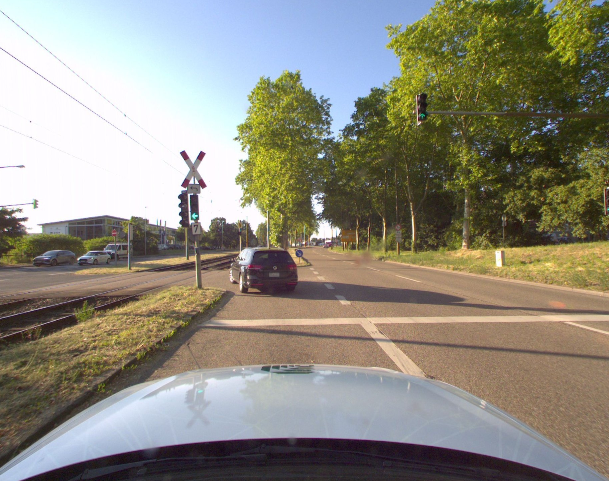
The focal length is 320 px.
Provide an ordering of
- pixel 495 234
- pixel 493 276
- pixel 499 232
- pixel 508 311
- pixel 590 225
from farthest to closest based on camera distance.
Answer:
1. pixel 495 234
2. pixel 499 232
3. pixel 590 225
4. pixel 493 276
5. pixel 508 311

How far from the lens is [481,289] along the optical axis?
1134 centimetres

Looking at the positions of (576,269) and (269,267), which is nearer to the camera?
(269,267)

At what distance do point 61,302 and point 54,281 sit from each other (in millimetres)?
8485

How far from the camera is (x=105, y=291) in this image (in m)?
11.1

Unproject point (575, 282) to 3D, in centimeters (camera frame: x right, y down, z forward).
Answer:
(876, 136, 1118)

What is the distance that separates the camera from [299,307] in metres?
7.78

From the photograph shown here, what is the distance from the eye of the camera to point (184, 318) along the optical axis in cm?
627

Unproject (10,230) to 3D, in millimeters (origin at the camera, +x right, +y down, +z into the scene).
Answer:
(-31058, -994, 32079)

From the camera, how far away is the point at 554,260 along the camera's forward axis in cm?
1550

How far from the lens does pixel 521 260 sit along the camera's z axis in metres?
17.8

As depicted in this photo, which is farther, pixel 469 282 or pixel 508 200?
pixel 508 200

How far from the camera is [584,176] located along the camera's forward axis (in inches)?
898

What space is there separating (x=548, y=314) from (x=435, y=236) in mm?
40832

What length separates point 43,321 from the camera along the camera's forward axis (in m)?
7.14

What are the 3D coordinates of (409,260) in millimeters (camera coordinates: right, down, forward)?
(8112, 1564, 25935)

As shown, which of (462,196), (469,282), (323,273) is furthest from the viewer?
(462,196)

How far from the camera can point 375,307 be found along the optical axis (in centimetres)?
791

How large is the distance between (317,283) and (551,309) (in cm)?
722

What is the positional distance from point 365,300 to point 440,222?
40490mm

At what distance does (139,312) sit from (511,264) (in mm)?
17060

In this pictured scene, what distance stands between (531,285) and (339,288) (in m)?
7.14

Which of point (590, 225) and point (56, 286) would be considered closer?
point (56, 286)
